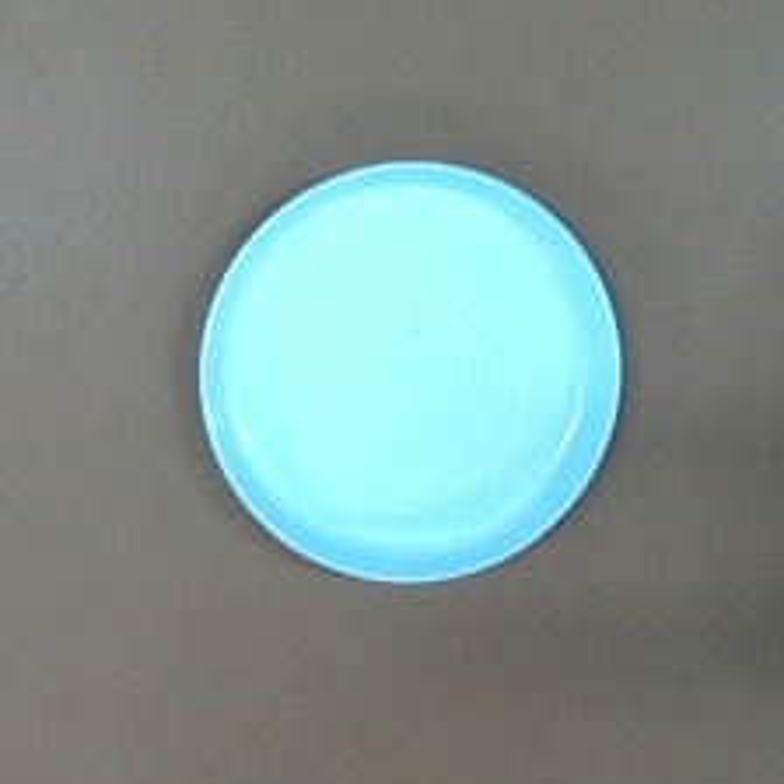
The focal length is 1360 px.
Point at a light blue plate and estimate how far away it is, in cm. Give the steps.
Pixel: (407, 341)
Endpoints: (201, 374), (617, 374)
Size in pixels = 617 - 201 = 416 px
Real size ≈ 18.5 cm
Depth = focal length × real size / size in pixels = 1360 × 18.5 / 416 = 60.5 cm
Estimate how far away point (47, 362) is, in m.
0.621
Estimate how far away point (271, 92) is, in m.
0.599
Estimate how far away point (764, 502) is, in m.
0.626
